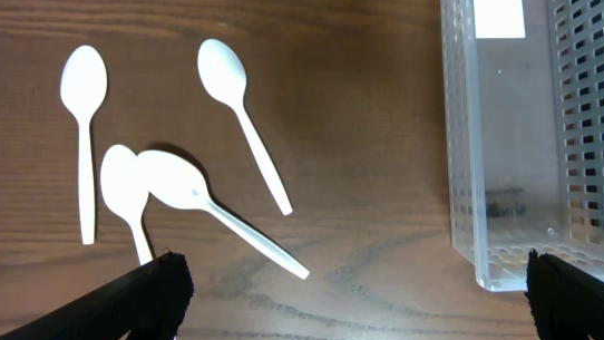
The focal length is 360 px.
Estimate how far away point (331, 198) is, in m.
0.31
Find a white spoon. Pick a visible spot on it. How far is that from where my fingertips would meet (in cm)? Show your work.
Where the fingertips would meet: at (351, 273), depth ~ 9.5 cm
White spoon: at (83, 85), depth ~ 30.6 cm
Ahead = object depth - fingertip depth = 30.6 - 9.5 = 21.1 cm
Right of the fingertips ~ -23.2 cm
Down from the fingertips ~ -8.5 cm
Straight-line distance = sqrt(ahead**2 + right**2 + down**2) = sqrt(21.1**2 + (-23.2)**2 + (-8.5)**2) = 32.5 cm
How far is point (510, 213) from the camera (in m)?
0.32
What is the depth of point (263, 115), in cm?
31.5
